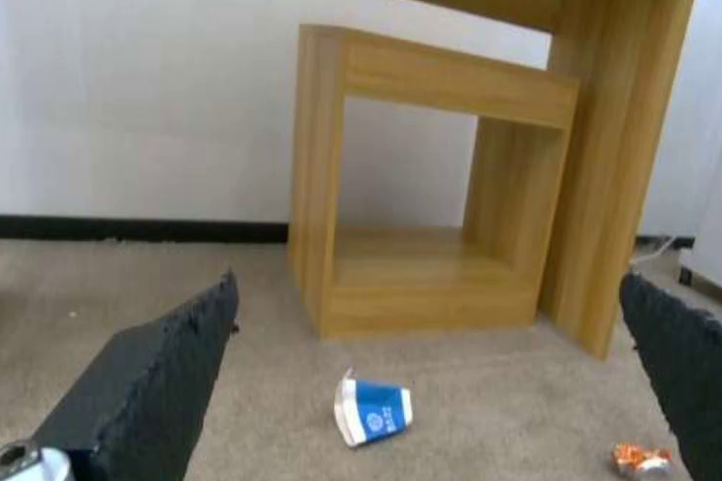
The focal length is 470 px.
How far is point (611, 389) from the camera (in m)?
1.02
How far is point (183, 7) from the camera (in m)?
1.14
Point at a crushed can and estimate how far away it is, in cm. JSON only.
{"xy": [643, 465], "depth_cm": 75.1}
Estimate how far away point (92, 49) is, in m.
1.09
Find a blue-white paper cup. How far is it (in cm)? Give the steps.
Position in the image: (374, 412)
Opposite edges: (333, 408), (412, 408)
Size in the image = 412 - 333 = 79 px
Actual size ≈ 13.0 cm
Depth = focal length × actual size / size in the image = 470 × 13.0 / 79 = 77.3 cm
